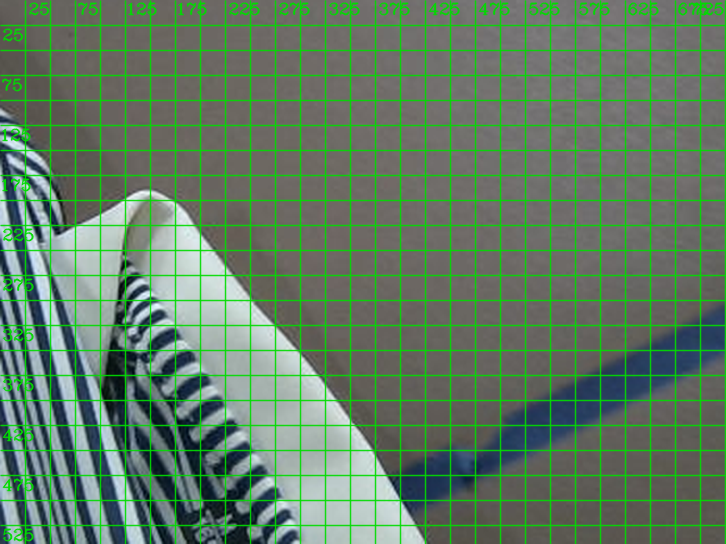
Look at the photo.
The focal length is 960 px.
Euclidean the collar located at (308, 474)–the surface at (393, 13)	138mm
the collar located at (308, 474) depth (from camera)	189mm
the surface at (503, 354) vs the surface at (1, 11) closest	the surface at (503, 354)
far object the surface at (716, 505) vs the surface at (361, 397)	the surface at (361, 397)
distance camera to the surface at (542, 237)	223mm
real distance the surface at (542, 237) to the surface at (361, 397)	56mm
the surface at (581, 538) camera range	190mm
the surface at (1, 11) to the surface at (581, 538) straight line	256mm
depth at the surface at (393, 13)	267mm
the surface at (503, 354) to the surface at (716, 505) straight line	54mm
